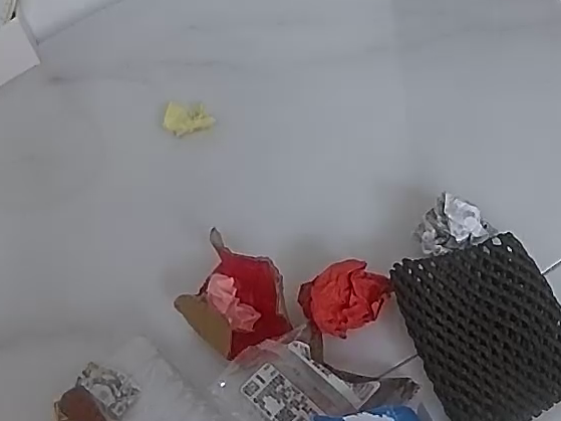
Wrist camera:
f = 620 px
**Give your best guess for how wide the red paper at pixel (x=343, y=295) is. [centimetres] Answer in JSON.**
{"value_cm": 5.6}

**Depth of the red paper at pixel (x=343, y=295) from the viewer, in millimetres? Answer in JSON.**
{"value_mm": 418}

